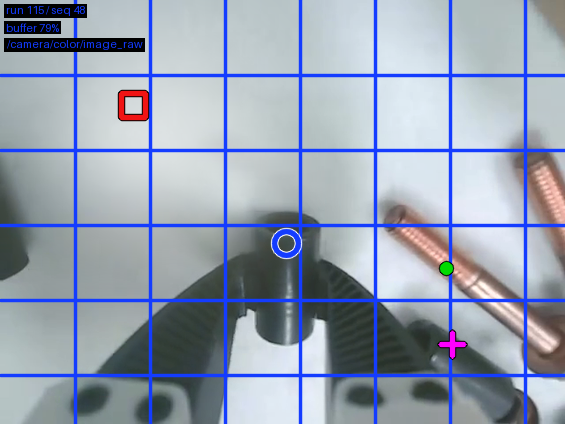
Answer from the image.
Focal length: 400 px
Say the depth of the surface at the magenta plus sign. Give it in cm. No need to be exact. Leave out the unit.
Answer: 13
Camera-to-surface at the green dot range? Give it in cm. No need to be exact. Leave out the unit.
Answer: 12
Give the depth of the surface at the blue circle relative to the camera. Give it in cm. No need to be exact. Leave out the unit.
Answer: 11
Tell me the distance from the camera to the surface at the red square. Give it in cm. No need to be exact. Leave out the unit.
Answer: 10
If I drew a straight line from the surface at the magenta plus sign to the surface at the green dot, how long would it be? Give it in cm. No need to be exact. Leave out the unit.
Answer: 3
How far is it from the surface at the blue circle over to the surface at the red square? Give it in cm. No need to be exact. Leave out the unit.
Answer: 5
